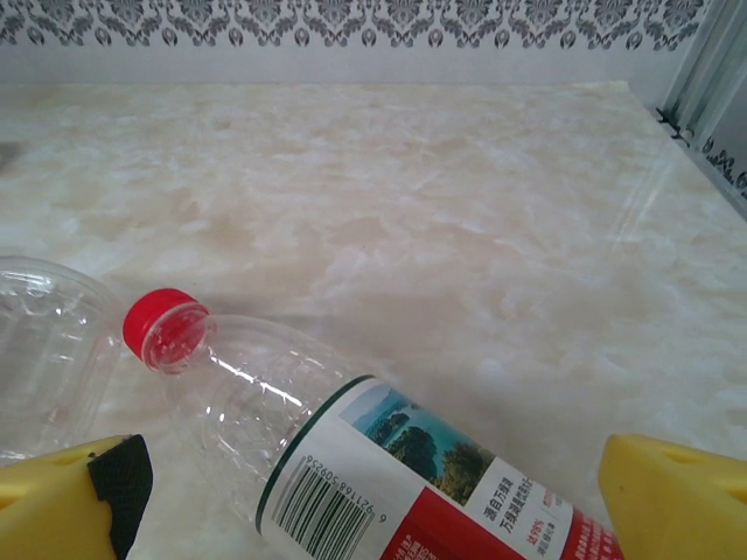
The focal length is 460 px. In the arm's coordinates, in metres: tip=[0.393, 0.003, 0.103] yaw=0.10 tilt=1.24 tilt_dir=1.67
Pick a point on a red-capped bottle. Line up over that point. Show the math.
Red-capped bottle: pixel (350, 449)
Going straight down, the gripper lands at: (377, 514)
Gap right in the image ≈ -0.006 m
Gap up in the image ≈ 0.017 m
Image right, in the arm's axes = (cos(yaw), sin(yaw)) = (cos(0.10), sin(0.10)) = (0.995, 0.100)
Image up, in the arm's axes = (-sin(yaw), cos(yaw)) = (-0.100, 0.995)
Move = gap right · image right + gap up · image up = -0.006 · (0.995, 0.100) + 0.017 · (-0.100, 0.995) = (-0.008, 0.016) m
Goal = tip + move = (0.393, 0.003) + (-0.008, 0.016) = (0.385, 0.019) m
Length of the move = √((-0.008)² + 0.016²) = 0.018 m
Lined up before the move (within 0.02 m)? 0.018 < 0.02, so yes
